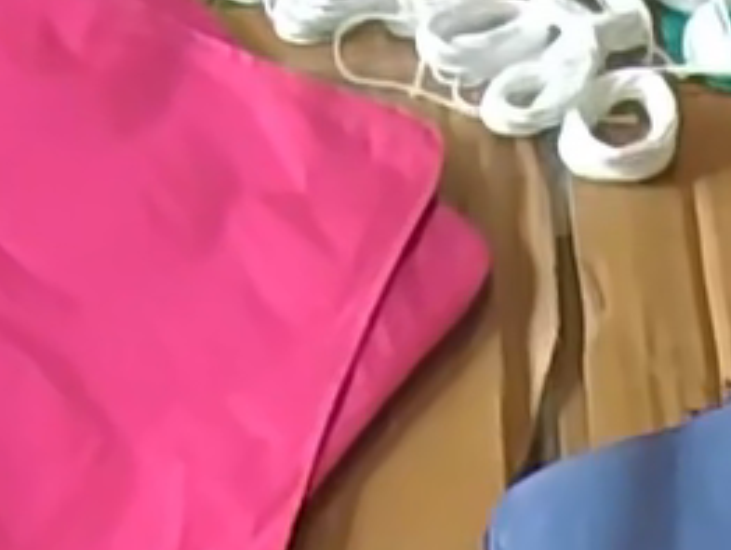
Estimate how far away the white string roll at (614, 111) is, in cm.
40.5
